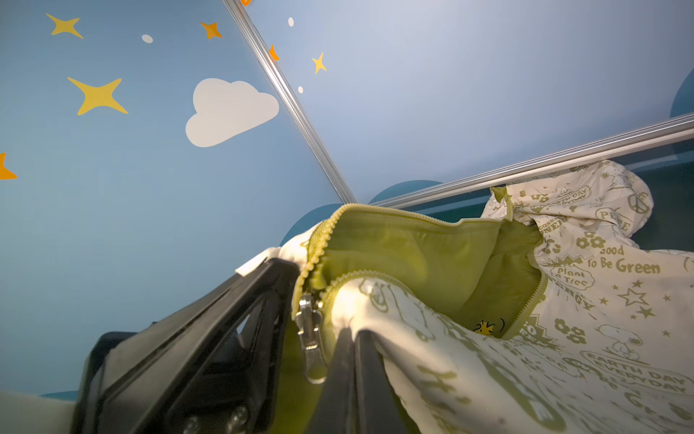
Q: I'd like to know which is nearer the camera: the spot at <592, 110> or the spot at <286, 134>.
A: The spot at <592, 110>.
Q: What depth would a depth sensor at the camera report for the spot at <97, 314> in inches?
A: About 18.1 inches.
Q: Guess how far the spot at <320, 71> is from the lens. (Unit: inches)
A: About 29.7 inches.
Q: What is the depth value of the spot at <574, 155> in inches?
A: About 19.5 inches.
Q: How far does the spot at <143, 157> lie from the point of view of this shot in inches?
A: About 21.9 inches.
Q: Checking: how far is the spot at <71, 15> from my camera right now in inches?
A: About 20.5 inches.
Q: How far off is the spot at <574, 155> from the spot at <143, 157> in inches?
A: About 36.6 inches.
